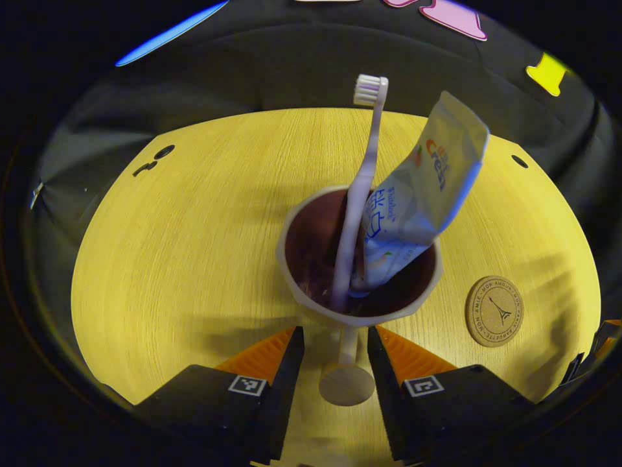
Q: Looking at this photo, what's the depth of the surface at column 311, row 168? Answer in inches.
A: Its depth is about 10.3 in.
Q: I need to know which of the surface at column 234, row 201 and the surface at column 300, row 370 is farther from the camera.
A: It would be the surface at column 234, row 201.
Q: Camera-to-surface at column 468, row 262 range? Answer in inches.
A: Roughly 6.9 in.
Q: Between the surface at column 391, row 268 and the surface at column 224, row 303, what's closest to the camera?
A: Closer: the surface at column 391, row 268
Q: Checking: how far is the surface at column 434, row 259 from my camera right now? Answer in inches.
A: About 3.2 in.
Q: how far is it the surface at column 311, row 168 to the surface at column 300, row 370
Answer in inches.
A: It's about 10.1 in.
